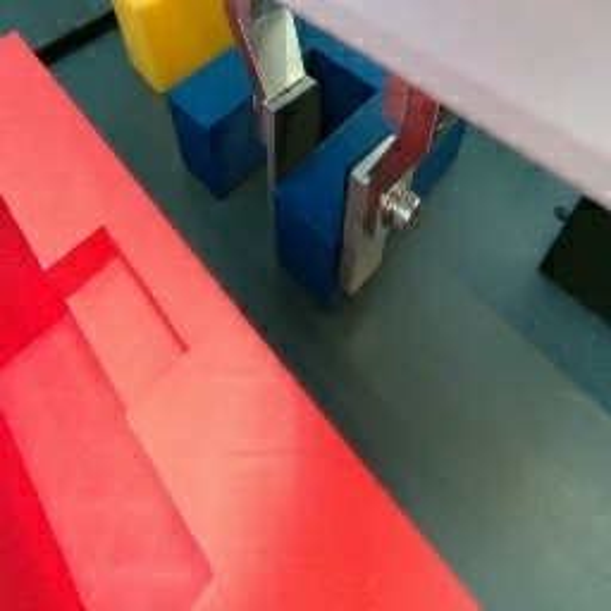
Query: Work out how far the spot at pixel column 392, row 540 is from the camera's viewpoint. (in metres) Digits only.
Result: 0.068
Query: Distance, the spot at pixel column 99, row 562 to the spot at pixel column 554, row 437 (metres)? Digits only.
Result: 0.152
Query: Camera distance of the spot at pixel column 99, row 562 (metres)? Digits only.
Result: 0.109
